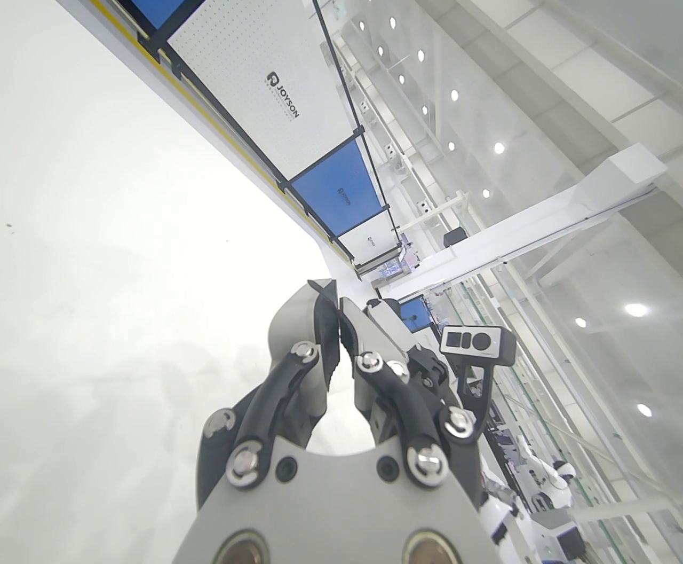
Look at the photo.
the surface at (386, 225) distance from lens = 11.6 feet
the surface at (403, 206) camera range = 15.7 feet
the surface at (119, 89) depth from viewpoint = 0.9 feet
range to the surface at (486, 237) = 10.5 feet
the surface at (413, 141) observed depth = 16.1 feet
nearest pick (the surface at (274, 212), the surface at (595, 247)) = The surface at (274, 212)
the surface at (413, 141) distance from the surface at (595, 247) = 11.8 feet
